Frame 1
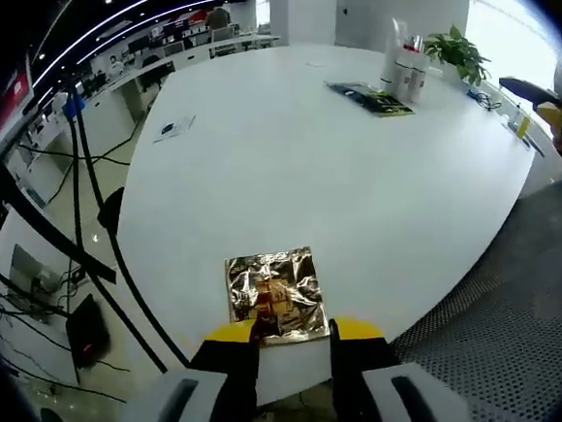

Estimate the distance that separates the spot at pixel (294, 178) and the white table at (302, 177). 7 mm
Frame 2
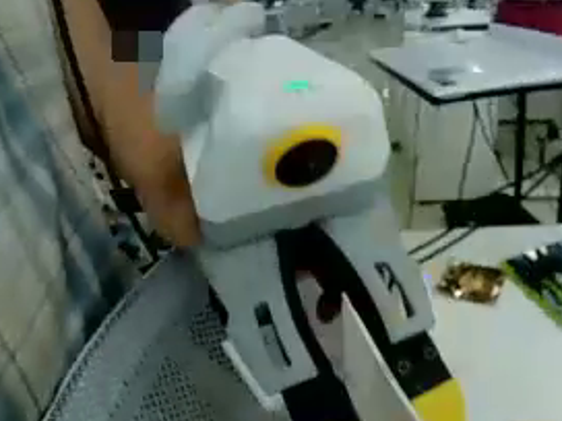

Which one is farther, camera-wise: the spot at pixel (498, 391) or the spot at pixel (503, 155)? the spot at pixel (503, 155)
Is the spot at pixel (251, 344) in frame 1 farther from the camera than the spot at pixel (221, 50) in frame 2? no
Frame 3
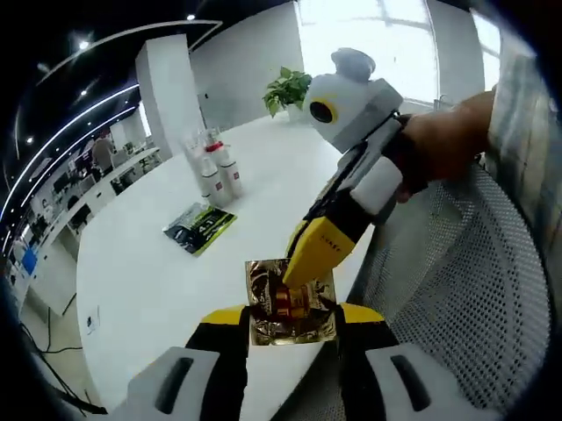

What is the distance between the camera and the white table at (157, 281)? 247 mm
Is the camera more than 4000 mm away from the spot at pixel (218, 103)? no
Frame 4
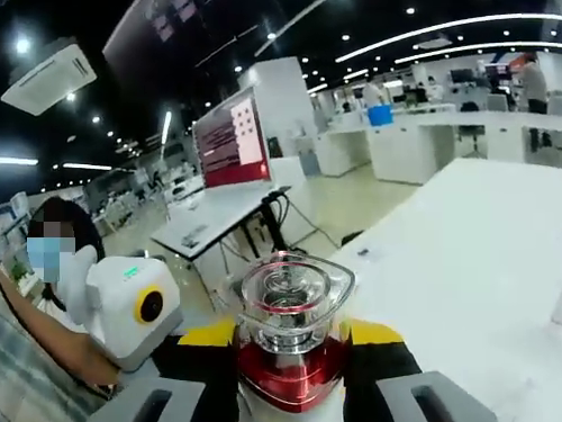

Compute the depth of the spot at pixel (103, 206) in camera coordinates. 4303 mm
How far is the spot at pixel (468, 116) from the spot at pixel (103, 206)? 6706 mm
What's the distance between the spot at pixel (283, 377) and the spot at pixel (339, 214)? 2470 mm
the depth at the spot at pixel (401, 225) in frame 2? 1832 mm
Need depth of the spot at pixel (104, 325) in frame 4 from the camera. 104 mm
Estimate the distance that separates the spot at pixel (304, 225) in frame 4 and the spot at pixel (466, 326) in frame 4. 2014 mm
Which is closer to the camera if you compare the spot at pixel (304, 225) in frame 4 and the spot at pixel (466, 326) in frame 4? the spot at pixel (466, 326) in frame 4
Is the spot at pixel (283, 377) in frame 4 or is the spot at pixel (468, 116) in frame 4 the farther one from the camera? the spot at pixel (468, 116) in frame 4
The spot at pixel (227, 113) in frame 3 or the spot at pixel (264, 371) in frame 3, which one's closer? the spot at pixel (264, 371) in frame 3
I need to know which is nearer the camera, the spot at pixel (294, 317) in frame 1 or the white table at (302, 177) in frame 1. the spot at pixel (294, 317) in frame 1
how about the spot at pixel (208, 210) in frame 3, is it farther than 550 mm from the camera no
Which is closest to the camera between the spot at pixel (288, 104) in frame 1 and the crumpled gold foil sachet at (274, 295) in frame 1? the crumpled gold foil sachet at (274, 295) in frame 1
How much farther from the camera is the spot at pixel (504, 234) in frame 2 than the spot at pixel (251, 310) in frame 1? 338 mm
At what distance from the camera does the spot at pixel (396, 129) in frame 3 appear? 102 mm
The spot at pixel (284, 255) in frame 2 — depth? 177 mm
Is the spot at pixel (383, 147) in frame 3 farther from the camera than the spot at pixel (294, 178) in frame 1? no
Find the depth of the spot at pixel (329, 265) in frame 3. 108 mm
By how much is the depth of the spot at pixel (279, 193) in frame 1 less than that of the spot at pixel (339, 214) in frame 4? 2295 mm
